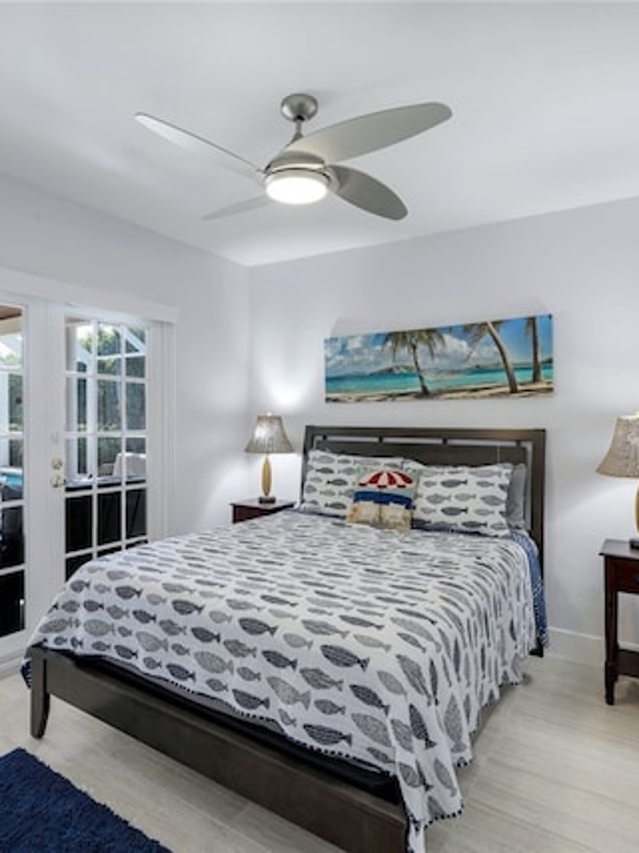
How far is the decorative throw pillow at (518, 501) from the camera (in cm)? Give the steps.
Endpoints: (517, 463), (516, 529)
Physical size: about 38.3 cm
Size in pixels = sqrt((517 - 516)^2 + (529 - 463)^2) = 66 px
Focal length: about 560 px
Depth = focal length * physical size / size in pixels = 560 * 38.3 / 66 = 325.0 cm
